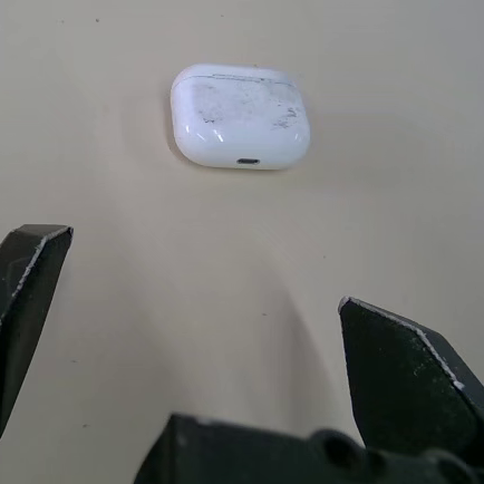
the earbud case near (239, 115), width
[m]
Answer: 0.046
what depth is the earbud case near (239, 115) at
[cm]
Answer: 13.9
